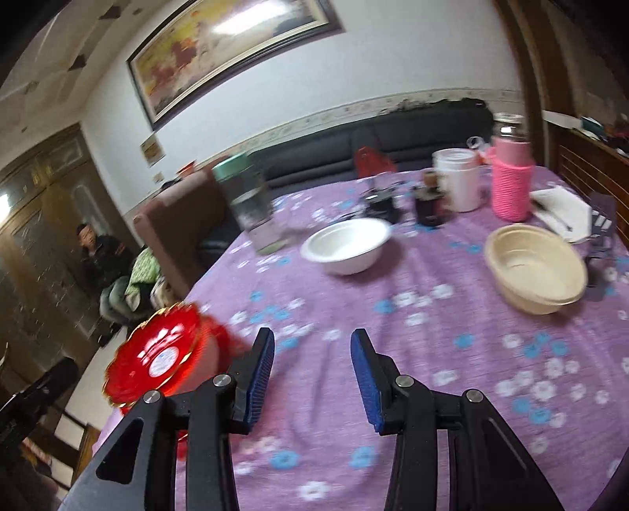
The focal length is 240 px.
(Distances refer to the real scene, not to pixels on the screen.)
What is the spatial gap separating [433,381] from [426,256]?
0.630 ft

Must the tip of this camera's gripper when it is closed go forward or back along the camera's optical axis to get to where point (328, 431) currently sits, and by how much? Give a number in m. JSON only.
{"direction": "forward", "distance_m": 0.060}

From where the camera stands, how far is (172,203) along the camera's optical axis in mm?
1218

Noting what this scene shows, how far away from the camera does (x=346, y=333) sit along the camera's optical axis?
0.909ft

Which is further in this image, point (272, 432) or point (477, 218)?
point (477, 218)

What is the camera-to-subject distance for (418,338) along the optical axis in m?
0.24

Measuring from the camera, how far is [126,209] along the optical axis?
8.307 ft

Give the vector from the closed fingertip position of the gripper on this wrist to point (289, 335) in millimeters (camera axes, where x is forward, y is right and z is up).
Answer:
(172, -28, -46)

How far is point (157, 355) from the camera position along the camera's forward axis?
241mm

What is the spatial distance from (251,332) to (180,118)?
7.323ft

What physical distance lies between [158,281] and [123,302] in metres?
0.57

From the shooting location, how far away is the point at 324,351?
267 mm

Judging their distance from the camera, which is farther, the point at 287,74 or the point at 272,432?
the point at 287,74

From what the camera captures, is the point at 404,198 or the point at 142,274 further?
the point at 142,274

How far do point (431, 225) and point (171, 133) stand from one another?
238.1cm

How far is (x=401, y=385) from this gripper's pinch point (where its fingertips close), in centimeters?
6.4

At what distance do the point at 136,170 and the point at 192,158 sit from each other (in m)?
0.95

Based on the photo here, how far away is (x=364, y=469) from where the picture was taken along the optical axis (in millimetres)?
148

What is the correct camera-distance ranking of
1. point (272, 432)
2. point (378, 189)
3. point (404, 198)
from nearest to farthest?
1. point (272, 432)
2. point (378, 189)
3. point (404, 198)

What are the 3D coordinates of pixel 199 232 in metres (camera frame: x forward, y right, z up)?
(1.425, -0.717, 0.244)

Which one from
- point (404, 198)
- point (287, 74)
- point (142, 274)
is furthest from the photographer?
point (142, 274)

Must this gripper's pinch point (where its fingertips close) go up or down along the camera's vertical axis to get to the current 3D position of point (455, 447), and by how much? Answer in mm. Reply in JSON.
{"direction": "down", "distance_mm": 19}

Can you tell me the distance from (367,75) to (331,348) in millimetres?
1698

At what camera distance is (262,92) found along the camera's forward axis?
140.2 cm

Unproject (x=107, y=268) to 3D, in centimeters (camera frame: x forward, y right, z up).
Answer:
(165.7, -190.3, 2.1)

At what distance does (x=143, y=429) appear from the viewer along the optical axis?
4.8 centimetres

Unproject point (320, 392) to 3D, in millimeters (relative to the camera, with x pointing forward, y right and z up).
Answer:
(227, 10, -126)
